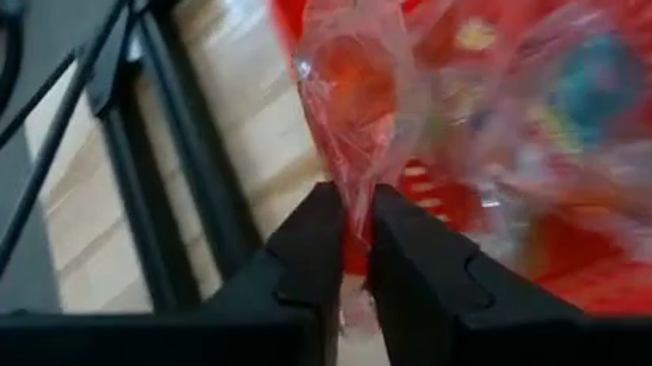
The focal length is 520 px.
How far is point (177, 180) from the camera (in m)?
0.304
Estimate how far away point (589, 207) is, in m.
0.145
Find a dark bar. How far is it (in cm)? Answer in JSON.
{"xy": [167, 271], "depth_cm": 28.1}
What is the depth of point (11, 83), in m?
2.249
